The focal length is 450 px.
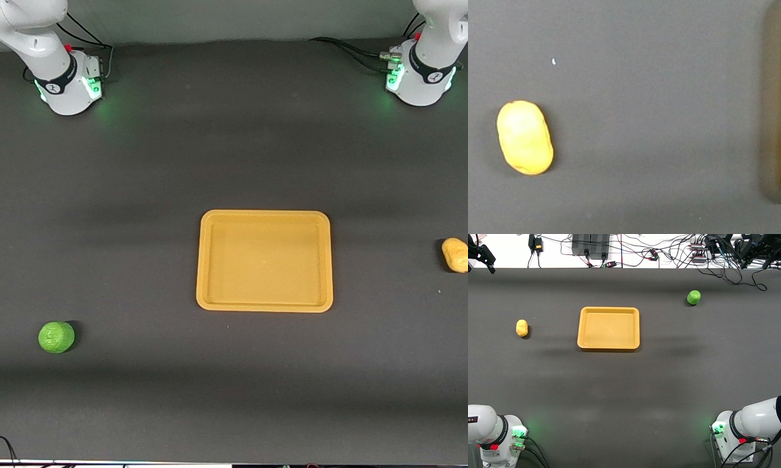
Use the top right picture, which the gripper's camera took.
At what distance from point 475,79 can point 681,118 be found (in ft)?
0.852

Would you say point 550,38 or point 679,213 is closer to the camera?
point 550,38

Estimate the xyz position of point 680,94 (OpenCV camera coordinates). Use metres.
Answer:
(0.067, -0.026, 0.575)

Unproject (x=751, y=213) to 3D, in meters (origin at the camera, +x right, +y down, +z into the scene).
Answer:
(0.167, 0.129, 0.614)

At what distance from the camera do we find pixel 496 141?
54.6 cm

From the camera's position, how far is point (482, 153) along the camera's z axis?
54.4cm

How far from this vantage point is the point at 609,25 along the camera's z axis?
0.549 metres

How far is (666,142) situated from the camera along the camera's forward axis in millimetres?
581

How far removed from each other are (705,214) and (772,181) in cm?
9.5

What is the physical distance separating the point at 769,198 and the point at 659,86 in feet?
0.690

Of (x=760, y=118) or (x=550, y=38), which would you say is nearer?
(x=550, y=38)

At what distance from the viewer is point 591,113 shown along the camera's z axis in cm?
56.0

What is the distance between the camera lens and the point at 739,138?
1.953 ft

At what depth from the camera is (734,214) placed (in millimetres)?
610

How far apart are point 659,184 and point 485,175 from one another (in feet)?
0.738

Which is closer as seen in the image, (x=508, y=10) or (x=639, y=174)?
(x=508, y=10)

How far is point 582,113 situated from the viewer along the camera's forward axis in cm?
55.8

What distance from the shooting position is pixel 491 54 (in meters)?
0.530

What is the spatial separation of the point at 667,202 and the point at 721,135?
0.357ft

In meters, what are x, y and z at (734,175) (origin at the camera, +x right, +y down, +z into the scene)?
(0.140, 0.078, 0.602)

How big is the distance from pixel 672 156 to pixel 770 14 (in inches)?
8.01
